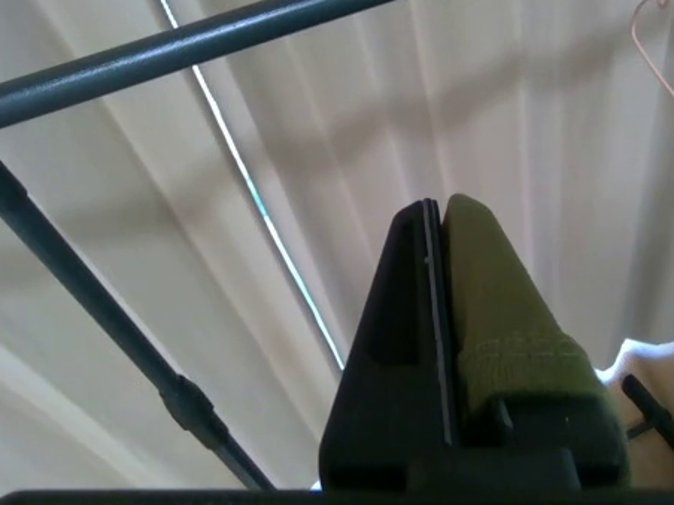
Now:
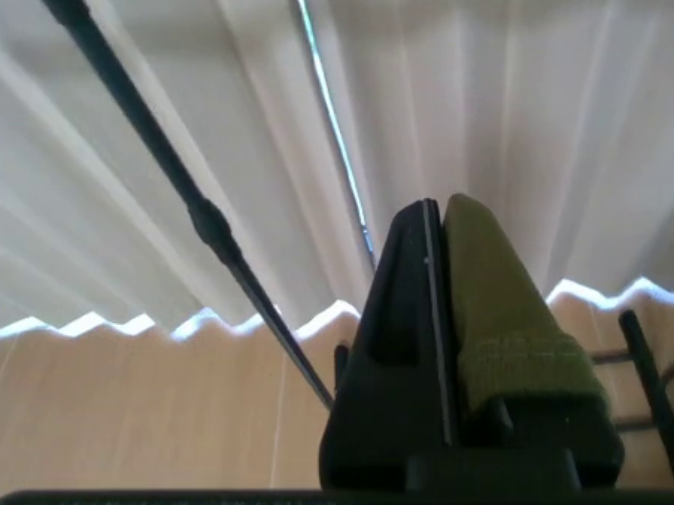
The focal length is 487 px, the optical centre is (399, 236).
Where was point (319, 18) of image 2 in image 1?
[257, 166]
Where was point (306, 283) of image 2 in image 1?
[291, 452]
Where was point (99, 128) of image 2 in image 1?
[32, 340]
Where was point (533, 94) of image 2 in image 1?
[475, 188]
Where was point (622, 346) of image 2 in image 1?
[637, 415]
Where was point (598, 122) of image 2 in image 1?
[541, 198]
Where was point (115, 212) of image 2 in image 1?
[58, 434]
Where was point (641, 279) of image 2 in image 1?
[626, 341]
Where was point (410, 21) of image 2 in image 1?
[345, 150]
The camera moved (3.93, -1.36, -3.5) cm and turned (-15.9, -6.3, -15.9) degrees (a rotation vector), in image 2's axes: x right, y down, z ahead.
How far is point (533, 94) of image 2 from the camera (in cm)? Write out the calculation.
Same point in image 1: (475, 188)
Lens distortion: small
Without the rotation = (475, 188) rotated by (15.9, 6.3, 15.9) degrees = (568, 76)
Parallax in x = 568 - 533 = 35 px
Pixels from centre = 568 - 399 = 169 px
Depth = (focal length * move right - pixels from centre * move ahead) / parallax = (487 * 3.93 - 169 * (-3.5)) / 35 = (1913.91 - (-591.5)) / 35 = 2505.41 / 35 = 71.6 cm
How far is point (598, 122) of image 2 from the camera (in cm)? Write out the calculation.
Same point in image 1: (541, 198)
Lens distortion: small
Without the rotation = (541, 198) rotated by (15.9, 6.3, 15.9) degrees = (635, 106)
Parallax in x = 635 - 598 = 37 px
Pixels from centre = 635 - 399 = 236 px
Depth = (focal length * move right - pixels from centre * move ahead) / parallax = (487 * 3.93 - 236 * (-3.5)) / 37 = (1913.91 - (-826)) / 37 = 2739.91 / 37 = 74.1 cm
